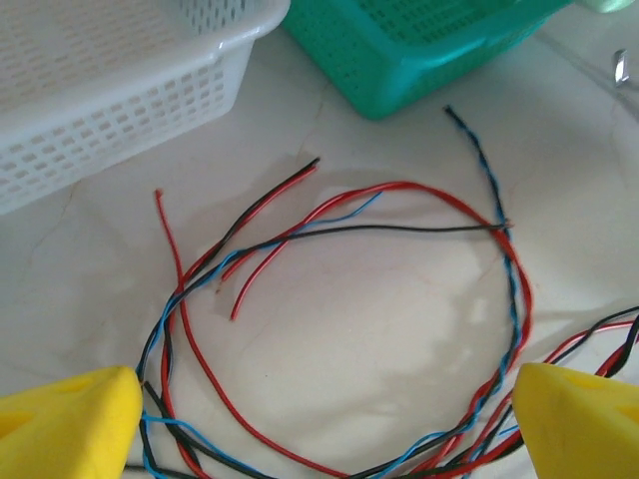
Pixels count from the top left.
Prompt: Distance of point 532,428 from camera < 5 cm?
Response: nope

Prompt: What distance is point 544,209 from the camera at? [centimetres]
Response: 30.4 cm or so.

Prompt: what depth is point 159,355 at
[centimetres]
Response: Approximately 23.6 cm.

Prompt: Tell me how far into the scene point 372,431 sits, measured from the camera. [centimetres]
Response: Roughly 23.4 cm from the viewpoint.

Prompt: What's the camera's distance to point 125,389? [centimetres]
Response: Point 125,389 sits about 8.8 cm away.

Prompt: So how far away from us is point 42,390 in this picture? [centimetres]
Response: Roughly 7.8 cm from the viewpoint.

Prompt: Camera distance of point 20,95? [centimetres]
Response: Depth: 28.7 cm.

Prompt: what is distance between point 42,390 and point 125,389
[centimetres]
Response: 1.6 cm

